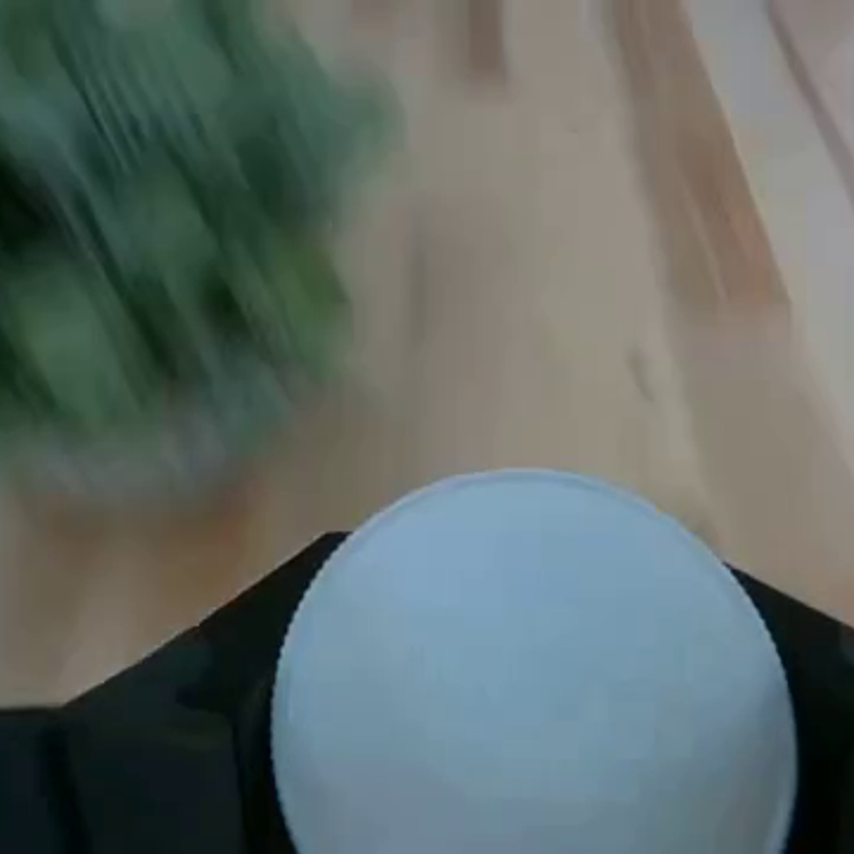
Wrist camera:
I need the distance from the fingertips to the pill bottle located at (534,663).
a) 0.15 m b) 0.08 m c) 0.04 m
c
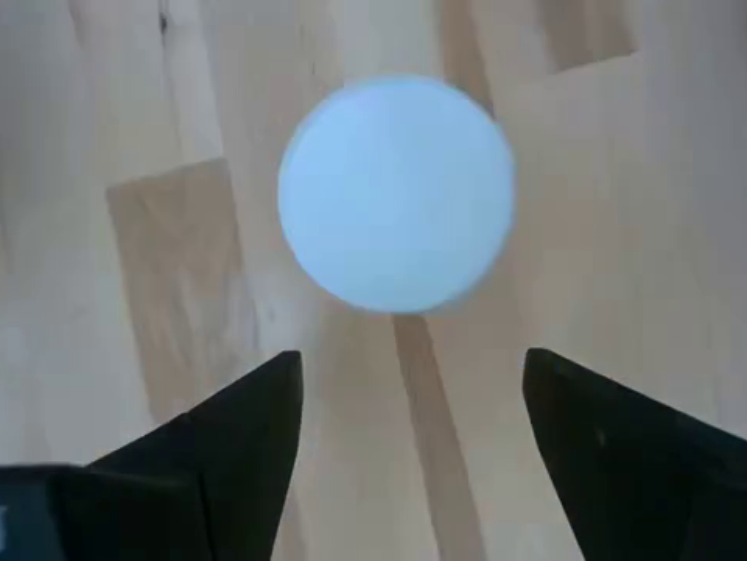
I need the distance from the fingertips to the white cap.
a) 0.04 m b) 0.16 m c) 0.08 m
a
